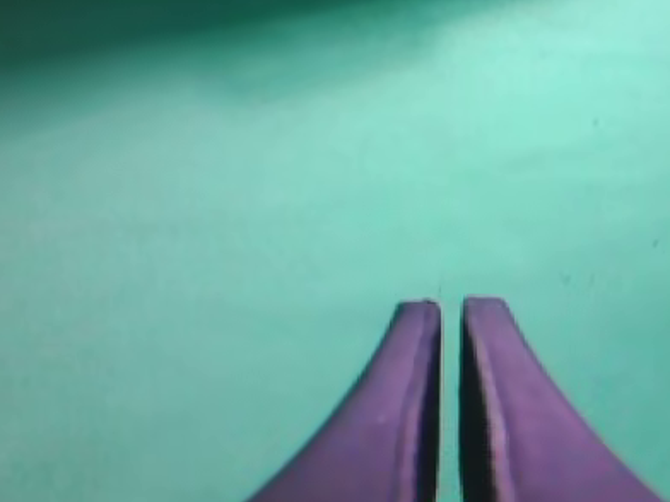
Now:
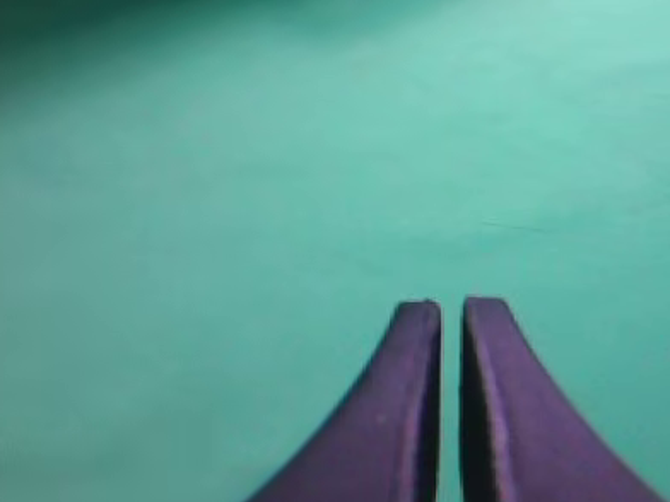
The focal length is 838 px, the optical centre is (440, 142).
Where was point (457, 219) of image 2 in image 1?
[359, 286]
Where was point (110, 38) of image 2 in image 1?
[32, 88]
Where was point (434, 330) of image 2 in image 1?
on the gripper
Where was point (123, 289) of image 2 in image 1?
[26, 341]
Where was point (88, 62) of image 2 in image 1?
[8, 111]
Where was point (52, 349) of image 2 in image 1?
out of view
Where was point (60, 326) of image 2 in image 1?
out of view
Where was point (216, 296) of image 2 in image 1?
[118, 352]
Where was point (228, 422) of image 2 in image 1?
[120, 477]
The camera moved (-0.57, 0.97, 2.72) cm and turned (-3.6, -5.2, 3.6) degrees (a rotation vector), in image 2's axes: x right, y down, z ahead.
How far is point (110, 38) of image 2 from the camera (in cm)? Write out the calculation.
In image 1: (32, 88)
Lens distortion: small
Corrected for the turn = (32, 88) rotated by (3.6, 5.2, -3.6) degrees = (116, 61)
Shift in y = 61 - 38 = 23 px
Pixels from centre = 61 - 142 = -81 px
Depth = (focal length * move down - pixels from centre * move ahead) / shift = (838 * 0.97 - (-81) * 2.72) / 23 = (812.86 - (-220.32)) / 23 = 1033.18 / 23 = 44.9 cm
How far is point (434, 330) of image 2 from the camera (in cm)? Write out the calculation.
In image 1: it moves with the camera, so can't triangulate
Depth by eye ≈ 10.6 cm
